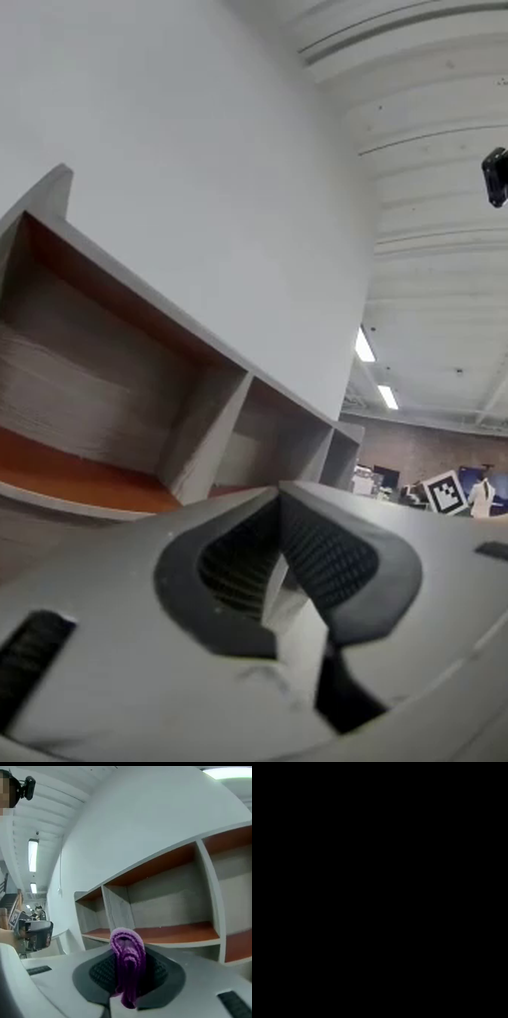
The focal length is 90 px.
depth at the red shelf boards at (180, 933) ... 7.8 inches
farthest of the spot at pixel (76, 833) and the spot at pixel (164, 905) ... the spot at pixel (76, 833)
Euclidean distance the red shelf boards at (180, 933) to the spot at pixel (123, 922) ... 8.3 inches
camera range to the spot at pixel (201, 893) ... 8.7 inches
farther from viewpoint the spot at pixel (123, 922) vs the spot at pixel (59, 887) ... the spot at pixel (59, 887)
